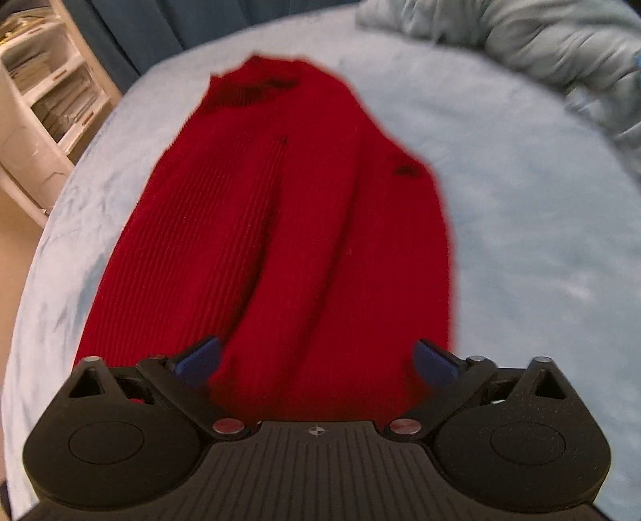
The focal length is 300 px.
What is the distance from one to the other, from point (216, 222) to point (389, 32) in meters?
0.688

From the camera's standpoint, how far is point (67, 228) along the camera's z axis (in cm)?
37.7

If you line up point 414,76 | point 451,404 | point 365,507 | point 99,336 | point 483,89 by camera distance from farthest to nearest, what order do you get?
point 414,76
point 483,89
point 99,336
point 451,404
point 365,507

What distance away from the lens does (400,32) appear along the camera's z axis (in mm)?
533

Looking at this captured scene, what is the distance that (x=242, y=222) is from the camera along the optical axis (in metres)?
0.223

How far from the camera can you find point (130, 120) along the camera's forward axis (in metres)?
0.583

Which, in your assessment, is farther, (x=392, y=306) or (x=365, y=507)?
(x=392, y=306)

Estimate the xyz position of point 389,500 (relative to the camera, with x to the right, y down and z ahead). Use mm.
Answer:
(12, 38, 38)

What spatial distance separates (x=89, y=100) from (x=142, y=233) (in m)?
1.159

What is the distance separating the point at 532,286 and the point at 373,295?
13.2cm

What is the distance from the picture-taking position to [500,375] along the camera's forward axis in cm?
7.7

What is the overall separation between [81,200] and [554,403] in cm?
62.9

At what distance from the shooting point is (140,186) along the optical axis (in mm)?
376

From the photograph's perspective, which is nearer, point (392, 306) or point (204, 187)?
point (392, 306)

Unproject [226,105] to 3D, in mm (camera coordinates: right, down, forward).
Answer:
(-123, -219, 346)

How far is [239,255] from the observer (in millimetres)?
210

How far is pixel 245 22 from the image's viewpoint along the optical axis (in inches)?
32.27

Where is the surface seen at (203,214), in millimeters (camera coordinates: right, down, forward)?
(-96, -46, 235)

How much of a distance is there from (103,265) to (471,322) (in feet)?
1.271

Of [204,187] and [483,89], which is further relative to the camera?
[483,89]

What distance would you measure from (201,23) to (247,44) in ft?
1.092

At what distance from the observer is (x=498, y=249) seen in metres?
0.220

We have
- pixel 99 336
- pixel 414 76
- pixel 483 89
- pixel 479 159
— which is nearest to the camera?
pixel 99 336
